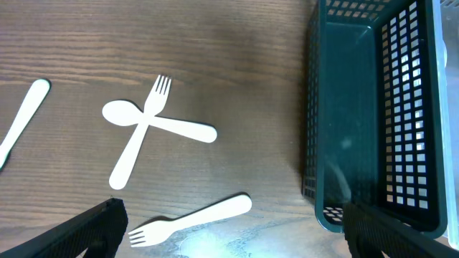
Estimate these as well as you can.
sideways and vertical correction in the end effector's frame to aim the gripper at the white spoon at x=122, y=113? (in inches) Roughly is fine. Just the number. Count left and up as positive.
[6, -2]
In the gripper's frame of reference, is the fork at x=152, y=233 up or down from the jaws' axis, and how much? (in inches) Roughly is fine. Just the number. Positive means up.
-7
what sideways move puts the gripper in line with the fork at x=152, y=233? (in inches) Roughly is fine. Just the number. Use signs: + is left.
4
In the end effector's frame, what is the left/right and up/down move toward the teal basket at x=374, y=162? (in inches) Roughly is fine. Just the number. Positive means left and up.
[-8, -4]
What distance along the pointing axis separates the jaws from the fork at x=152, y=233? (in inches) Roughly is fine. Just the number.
5
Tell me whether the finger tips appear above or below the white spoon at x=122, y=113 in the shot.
below
